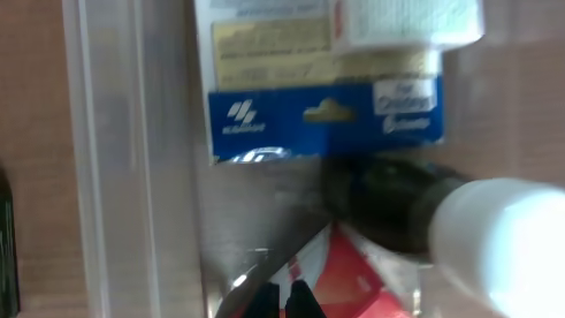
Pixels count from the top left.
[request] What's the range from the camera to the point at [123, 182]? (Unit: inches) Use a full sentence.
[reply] Seen from the camera, the point at [123, 182] lies at a depth of 7.1 in.
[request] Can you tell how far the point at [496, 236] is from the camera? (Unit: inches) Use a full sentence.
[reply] The distance from the camera to the point at [496, 236] is 3.0 in.
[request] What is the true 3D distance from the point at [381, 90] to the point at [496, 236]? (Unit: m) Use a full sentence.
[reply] From the point at [381, 90] to the point at [496, 236] it is 0.089 m.
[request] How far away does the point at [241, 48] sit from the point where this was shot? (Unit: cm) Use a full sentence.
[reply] Seen from the camera, the point at [241, 48] lies at a depth of 14.9 cm.
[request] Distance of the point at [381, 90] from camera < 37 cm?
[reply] Yes.
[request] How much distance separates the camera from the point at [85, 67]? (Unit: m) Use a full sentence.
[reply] The camera sees the point at [85, 67] at a depth of 0.177 m.
